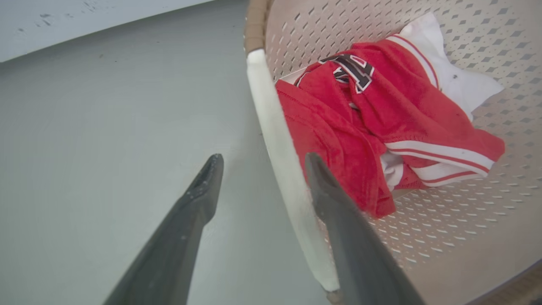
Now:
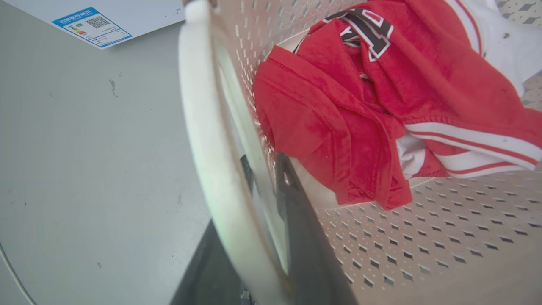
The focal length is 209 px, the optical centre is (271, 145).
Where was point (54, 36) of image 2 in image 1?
out of view
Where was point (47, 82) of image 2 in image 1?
out of view
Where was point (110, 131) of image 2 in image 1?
out of view
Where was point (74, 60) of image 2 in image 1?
out of view
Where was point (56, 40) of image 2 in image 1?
out of view
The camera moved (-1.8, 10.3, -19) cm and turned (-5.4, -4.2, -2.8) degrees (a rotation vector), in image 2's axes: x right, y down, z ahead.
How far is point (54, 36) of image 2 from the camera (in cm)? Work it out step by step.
Match in image 1: out of view, so can't triangulate
Depth by eye ~ 47.1 cm
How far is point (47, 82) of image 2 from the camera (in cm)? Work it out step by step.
Match in image 1: out of view, so can't triangulate
Depth by eye ~ 47.7 cm
